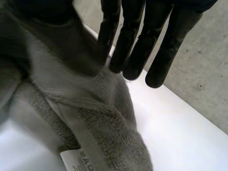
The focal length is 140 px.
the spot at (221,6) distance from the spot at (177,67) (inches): 9
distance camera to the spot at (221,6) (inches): 17
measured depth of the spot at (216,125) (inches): 19
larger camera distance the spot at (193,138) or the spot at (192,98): spot at (192,98)
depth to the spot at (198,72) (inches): 19
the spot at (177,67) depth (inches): 21
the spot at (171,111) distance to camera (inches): 16
